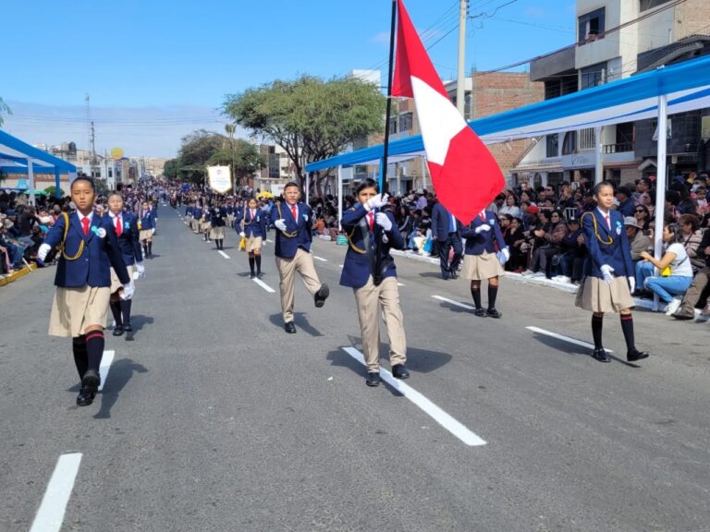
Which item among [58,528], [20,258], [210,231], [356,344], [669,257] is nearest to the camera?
[58,528]

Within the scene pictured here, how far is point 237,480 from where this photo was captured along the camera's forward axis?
14.9ft

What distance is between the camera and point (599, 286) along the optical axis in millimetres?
7734

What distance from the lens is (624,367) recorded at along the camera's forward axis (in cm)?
751

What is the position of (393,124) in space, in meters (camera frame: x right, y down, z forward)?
(3.16, -11.67, 58.44)

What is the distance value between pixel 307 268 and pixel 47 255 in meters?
4.57

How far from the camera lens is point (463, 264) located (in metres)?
11.0

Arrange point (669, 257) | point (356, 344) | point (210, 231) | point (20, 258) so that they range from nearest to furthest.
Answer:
point (356, 344) → point (669, 257) → point (20, 258) → point (210, 231)

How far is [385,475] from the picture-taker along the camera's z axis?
4.59 meters

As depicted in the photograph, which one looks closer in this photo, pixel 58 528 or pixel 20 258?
pixel 58 528

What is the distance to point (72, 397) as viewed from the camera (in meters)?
6.66

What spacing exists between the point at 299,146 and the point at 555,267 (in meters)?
34.4

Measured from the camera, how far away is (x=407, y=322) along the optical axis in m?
10.4

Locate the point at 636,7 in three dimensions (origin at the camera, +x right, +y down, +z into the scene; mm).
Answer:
(12102, -11109, 30547)

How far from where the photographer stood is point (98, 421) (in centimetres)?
588

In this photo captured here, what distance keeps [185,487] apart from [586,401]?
3560 millimetres

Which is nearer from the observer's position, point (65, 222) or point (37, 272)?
point (65, 222)

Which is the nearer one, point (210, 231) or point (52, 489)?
point (52, 489)

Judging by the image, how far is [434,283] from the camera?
1571cm

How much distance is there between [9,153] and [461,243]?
2018 centimetres

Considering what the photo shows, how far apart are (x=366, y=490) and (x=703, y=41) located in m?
25.8

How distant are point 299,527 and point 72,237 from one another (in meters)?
3.67

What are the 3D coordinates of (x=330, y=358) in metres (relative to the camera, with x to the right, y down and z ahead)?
(-0.28, 1.06, 8.10)
